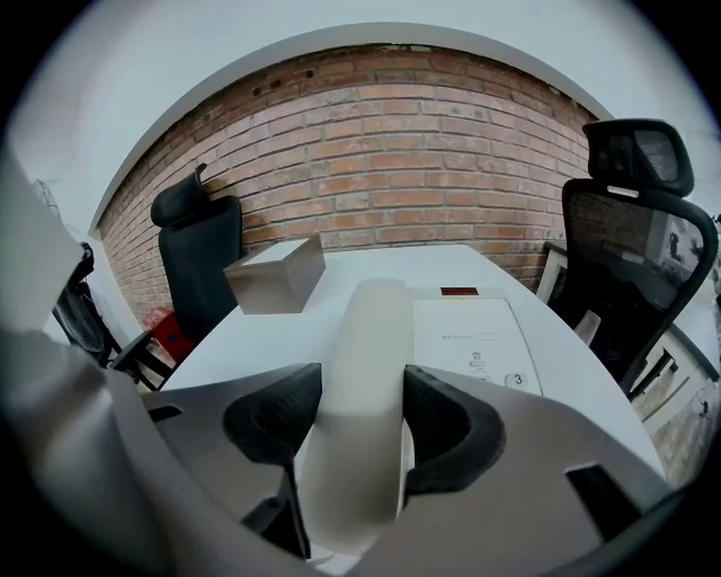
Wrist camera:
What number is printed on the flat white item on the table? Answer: 3
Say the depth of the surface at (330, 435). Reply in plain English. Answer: 7.1 centimeters or so.
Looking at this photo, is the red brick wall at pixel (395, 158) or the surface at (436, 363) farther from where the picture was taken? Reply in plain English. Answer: Farther: the red brick wall at pixel (395, 158)
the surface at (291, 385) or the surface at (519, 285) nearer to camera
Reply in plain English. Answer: Pretty sure it's the surface at (291, 385).
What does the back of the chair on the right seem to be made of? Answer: Black mesh
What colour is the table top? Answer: White
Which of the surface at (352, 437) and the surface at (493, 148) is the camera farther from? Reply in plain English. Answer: The surface at (493, 148) lies farther out.
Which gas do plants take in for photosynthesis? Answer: Carbon dioxide
